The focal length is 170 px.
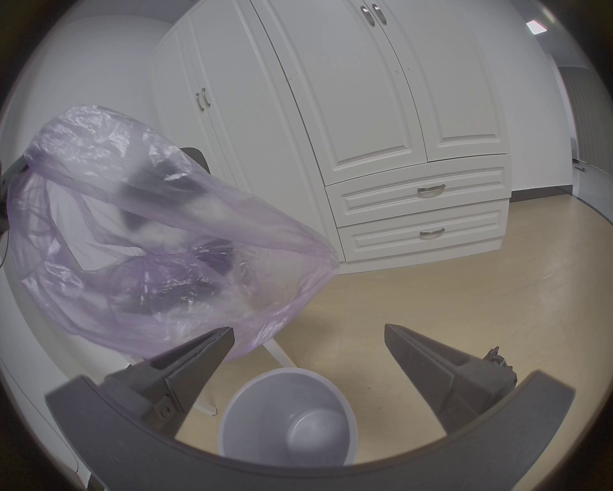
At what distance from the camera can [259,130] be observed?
22.64 inches

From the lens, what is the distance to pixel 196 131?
63.2 centimetres

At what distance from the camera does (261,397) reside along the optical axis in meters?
0.249

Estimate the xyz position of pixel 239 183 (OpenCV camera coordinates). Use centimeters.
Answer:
(-31.7, -29.5, 72.4)

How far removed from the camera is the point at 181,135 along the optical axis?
65.9cm

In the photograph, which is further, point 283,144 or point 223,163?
point 223,163

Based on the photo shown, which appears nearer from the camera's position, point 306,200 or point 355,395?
point 355,395

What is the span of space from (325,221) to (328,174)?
0.196m

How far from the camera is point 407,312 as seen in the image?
1.675ft

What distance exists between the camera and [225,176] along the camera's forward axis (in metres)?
0.722

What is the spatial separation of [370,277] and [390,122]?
641mm

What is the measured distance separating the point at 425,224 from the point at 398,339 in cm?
68.0

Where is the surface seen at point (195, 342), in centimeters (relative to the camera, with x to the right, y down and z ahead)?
(-5.3, 4.6, 6.3)

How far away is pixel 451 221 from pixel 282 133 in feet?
2.504

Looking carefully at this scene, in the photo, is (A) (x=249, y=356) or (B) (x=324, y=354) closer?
(B) (x=324, y=354)

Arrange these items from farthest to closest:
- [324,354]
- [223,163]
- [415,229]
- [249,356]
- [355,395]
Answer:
[223,163]
[415,229]
[249,356]
[324,354]
[355,395]

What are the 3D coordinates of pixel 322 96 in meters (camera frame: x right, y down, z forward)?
(0.055, -0.525, 0.459)

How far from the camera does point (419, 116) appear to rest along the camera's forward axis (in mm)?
404

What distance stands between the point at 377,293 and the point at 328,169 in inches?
21.00

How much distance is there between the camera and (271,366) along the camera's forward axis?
495 mm

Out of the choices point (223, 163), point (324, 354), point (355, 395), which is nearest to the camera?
point (355, 395)

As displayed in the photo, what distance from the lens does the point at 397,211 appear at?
589 millimetres

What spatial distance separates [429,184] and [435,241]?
0.254m
